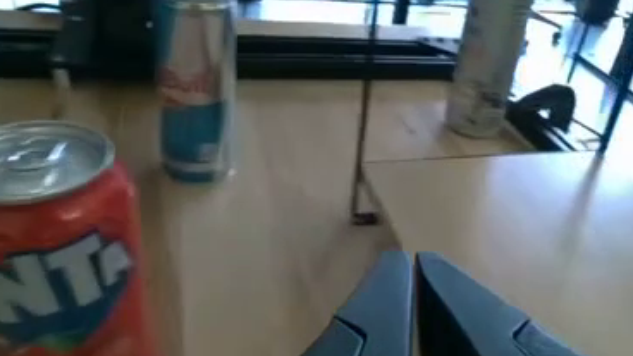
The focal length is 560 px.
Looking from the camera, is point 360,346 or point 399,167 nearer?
point 360,346

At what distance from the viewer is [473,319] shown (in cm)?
7.2

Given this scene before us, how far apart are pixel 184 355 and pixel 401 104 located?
1.158 ft

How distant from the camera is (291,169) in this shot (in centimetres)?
44.2

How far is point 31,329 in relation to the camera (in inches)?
8.22

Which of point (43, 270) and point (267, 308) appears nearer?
point (43, 270)

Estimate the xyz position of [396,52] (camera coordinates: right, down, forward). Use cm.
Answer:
(9.5, -14.8, 65.1)

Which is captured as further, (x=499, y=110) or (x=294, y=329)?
(x=499, y=110)

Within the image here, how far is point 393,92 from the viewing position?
0.584m

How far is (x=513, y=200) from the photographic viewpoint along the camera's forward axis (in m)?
0.351

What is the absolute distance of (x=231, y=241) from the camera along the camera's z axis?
36.6 cm

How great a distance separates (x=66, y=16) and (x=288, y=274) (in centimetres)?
41.3

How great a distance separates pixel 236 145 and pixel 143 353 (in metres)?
0.237

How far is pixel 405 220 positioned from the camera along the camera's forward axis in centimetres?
32.6

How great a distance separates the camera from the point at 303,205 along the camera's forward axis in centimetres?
40.4

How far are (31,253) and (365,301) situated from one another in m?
0.150

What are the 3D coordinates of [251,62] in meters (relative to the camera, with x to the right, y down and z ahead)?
(-0.064, -0.117, 0.573)

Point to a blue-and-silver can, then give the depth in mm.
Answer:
[193, 78], 372 mm
